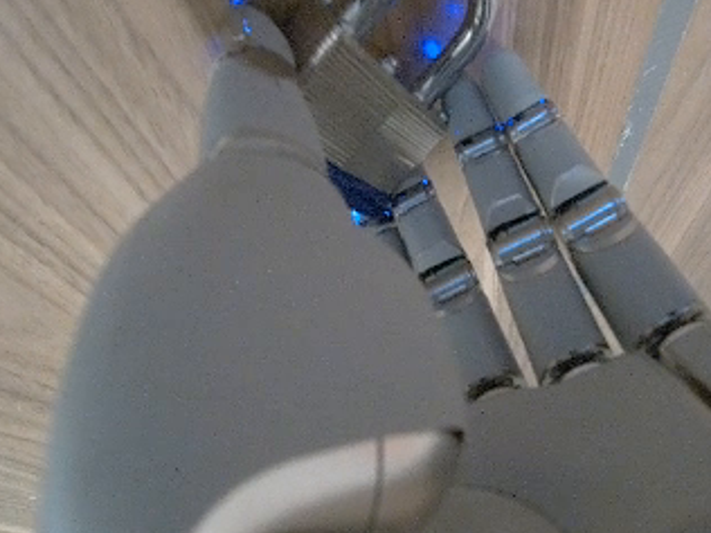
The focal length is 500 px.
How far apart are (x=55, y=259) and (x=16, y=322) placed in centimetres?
2.8

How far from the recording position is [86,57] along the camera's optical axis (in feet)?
0.386

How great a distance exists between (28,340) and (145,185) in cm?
6.7

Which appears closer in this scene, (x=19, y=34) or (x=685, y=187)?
(x=19, y=34)

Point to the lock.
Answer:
(383,79)

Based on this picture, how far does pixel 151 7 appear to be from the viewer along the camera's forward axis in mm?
114

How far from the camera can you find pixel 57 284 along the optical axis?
0.160 meters

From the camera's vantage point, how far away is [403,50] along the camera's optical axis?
0.129 m

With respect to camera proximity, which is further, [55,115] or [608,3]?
[608,3]

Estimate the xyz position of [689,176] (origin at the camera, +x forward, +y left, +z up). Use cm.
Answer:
(24.1, -17.7, 4.4)

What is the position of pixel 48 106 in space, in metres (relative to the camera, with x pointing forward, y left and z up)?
(0.123, 0.067, 0.033)

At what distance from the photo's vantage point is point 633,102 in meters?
0.184

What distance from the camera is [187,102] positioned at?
0.131 metres

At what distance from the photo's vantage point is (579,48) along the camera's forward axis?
0.515 ft

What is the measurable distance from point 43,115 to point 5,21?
0.020 meters

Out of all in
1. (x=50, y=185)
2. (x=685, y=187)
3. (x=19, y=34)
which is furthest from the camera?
(x=685, y=187)

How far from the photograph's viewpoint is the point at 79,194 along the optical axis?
141 millimetres
